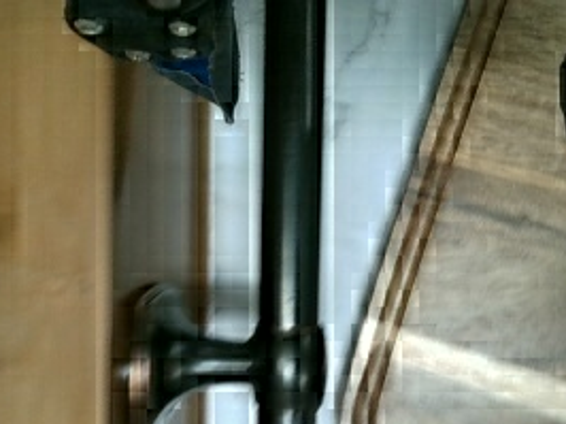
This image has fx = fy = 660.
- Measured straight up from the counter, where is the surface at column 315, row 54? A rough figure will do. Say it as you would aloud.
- Eight centimetres.
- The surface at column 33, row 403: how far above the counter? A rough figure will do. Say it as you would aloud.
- Twelve centimetres.
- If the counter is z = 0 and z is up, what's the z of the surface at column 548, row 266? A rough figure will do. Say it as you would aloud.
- Two centimetres.
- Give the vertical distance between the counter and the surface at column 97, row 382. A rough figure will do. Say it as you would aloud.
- Twelve centimetres.
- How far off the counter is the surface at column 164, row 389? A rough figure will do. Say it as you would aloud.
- Nine centimetres.
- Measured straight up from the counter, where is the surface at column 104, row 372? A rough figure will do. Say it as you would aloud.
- Twelve centimetres.
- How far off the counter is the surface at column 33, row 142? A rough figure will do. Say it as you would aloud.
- Twelve centimetres.
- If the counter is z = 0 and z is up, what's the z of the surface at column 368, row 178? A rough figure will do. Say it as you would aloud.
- Zero centimetres.
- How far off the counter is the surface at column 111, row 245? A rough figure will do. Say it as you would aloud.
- Twelve centimetres.
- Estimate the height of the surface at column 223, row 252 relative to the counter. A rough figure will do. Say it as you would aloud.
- Zero centimetres.
